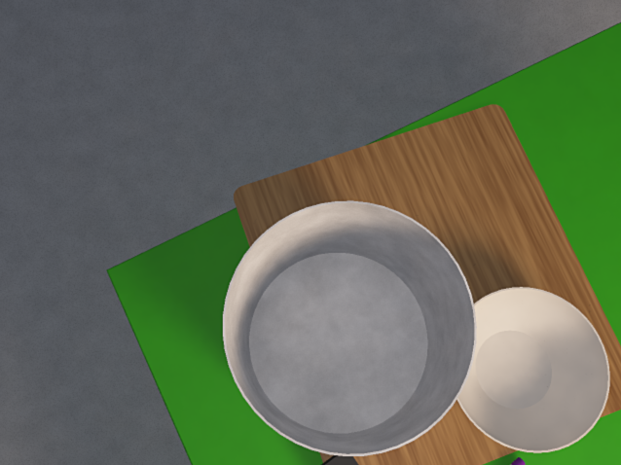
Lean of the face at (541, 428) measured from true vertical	44 deg
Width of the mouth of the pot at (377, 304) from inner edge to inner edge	226 mm
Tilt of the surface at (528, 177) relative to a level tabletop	0 deg
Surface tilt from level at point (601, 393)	62 deg
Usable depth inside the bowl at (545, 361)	48 mm
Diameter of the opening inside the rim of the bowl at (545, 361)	173 mm
